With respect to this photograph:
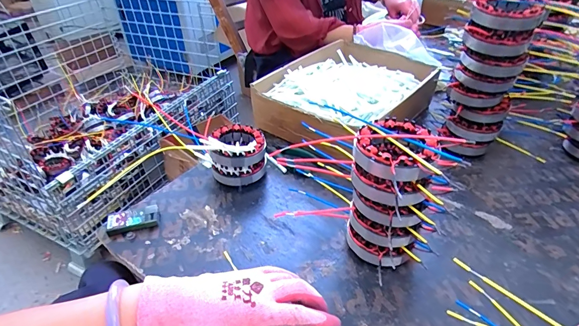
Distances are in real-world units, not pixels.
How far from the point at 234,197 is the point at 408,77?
452 mm

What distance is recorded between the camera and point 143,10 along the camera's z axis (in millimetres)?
1414

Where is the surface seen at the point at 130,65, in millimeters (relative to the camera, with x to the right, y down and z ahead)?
(-821, -502, 1808)

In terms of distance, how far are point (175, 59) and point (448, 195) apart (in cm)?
131.0

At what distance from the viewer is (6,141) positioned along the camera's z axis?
975 mm

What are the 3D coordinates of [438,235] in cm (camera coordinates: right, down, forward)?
(20.2, 9.9, 47.3)

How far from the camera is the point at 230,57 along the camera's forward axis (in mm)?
2126

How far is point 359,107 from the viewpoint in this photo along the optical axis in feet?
1.937

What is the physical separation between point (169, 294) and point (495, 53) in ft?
1.663

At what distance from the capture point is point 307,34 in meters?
0.947

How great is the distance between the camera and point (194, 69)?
156.0cm

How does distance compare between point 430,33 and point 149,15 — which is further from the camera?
point 149,15

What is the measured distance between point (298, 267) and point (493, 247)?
25.8cm

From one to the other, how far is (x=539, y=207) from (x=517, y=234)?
78mm

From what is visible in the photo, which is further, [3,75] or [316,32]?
[3,75]

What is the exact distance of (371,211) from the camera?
406mm

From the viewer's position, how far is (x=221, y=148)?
0.508 m

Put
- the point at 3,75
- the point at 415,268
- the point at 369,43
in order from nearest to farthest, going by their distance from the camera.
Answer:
1. the point at 415,268
2. the point at 369,43
3. the point at 3,75

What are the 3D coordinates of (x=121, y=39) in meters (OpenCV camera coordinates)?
(-0.771, -0.566, 1.607)

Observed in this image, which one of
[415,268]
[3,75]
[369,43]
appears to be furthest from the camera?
[3,75]

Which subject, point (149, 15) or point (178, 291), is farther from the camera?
point (149, 15)

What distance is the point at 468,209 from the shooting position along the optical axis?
0.511 m

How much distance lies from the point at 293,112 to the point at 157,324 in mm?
385
